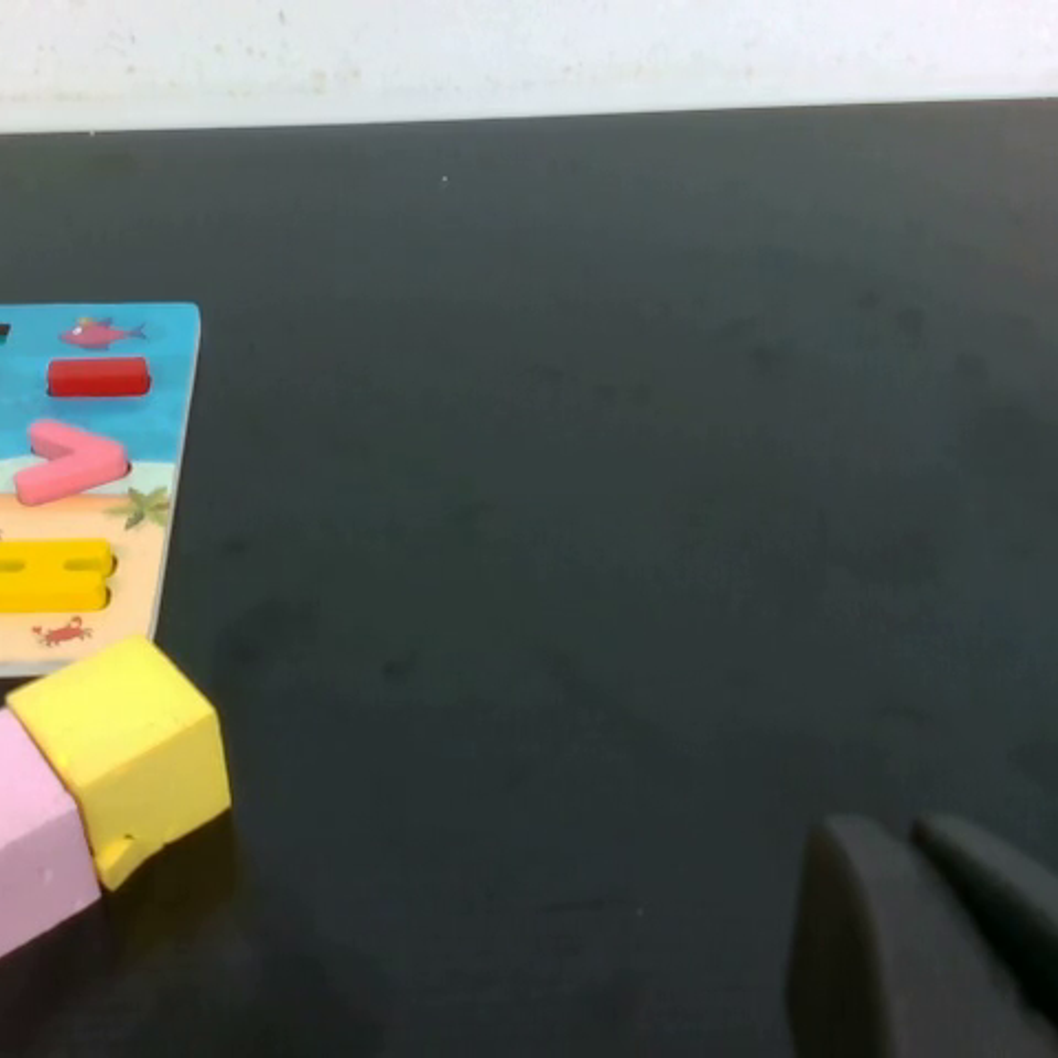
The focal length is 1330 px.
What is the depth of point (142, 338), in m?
0.450
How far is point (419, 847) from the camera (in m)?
0.301
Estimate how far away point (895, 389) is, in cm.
42.3
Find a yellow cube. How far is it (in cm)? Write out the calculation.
Position in the image: (122, 757)
Edge pixels: (86, 658), (180, 837)
Apparent size = √((180 - 86)² + (837 - 658)²) = 202 px
Actual size ≈ 4.6 cm
Distance from the camera = focal length · actual size / apparent size = 1330 · 4.6 / 202 = 30.3 cm
